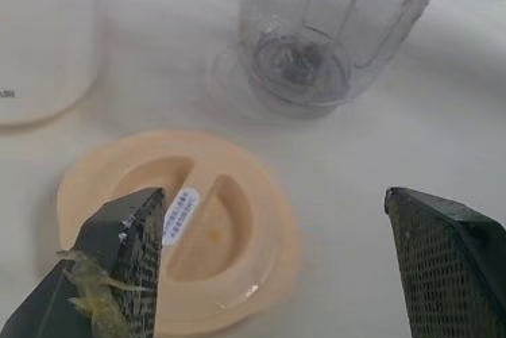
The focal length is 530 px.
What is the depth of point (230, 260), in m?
0.29
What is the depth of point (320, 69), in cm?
33.8
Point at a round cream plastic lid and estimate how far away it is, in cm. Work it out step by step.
Pixel: (231, 253)
Endpoints: (102, 147), (269, 305)
Apparent span = √((269 - 102)² + (305 - 147)²) = 230 px
True span ≈ 13.3 cm
Depth = focal length · true span / apparent span = 530 · 13.3 / 230 = 30.6 cm
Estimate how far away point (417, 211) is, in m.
0.09
